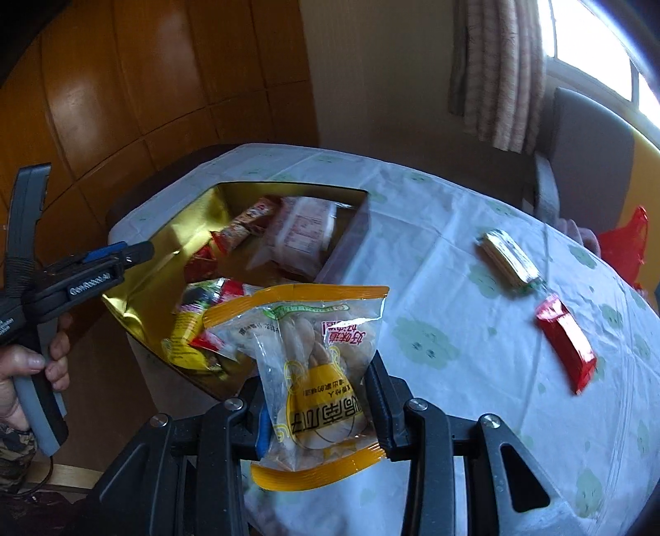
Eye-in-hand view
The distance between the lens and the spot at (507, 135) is 636 millimeters.
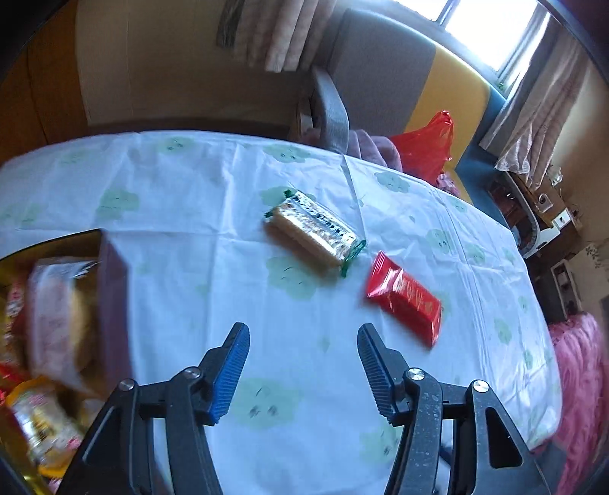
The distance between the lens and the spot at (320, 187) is 299 millimeters.
